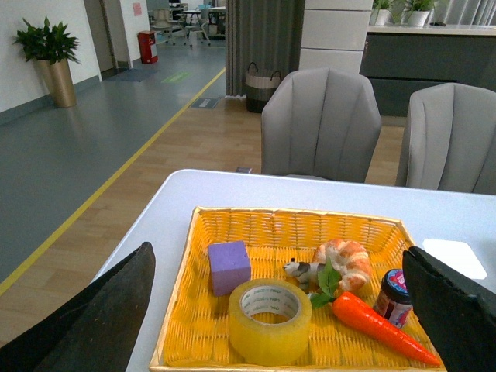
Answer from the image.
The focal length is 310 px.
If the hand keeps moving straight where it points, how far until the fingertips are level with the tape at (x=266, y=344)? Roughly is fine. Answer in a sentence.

Along where the gripper points, the separation between its tips and the tape at (x=266, y=344) is 15 centimeters.

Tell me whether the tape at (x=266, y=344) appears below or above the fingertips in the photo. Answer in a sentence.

The tape at (x=266, y=344) appears below the fingertips in the photo.

